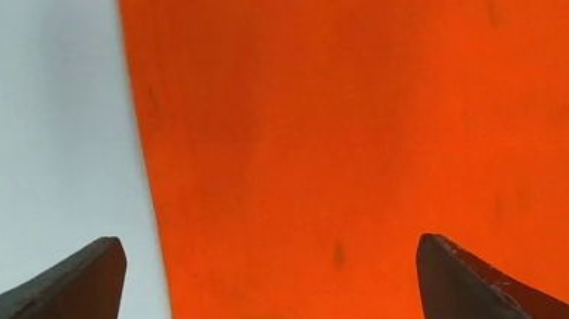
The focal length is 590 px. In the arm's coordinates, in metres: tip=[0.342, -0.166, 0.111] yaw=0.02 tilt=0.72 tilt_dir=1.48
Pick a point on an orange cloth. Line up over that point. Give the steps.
Orange cloth: pixel (465, 26)
Where the gripper would land: (243, 176)
Error right in the image ~ 0.091 m
Error up in the image ~ 0.060 m
Image right, in the arm's axes = (cos(yaw), sin(yaw)) = (cos(0.02), sin(0.02)) = (1.000, 0.020)
Image up, in the arm's axes = (-sin(yaw), cos(yaw)) = (-0.020, 1.000)
Move = error right * image right + error up * image up = 0.091 * (1.000, 0.020) + 0.060 * (-0.020, 1.000) = (0.090, 0.062) m
New position = tip + move = (0.342, -0.166) + (0.090, 0.062) = (0.432, -0.104) m
Length of the move = sqrt(0.090**2 + 0.062**2) = 0.109 m
Lined up before the move (within 0.02 m)? 0.109 >= 0.02, so no
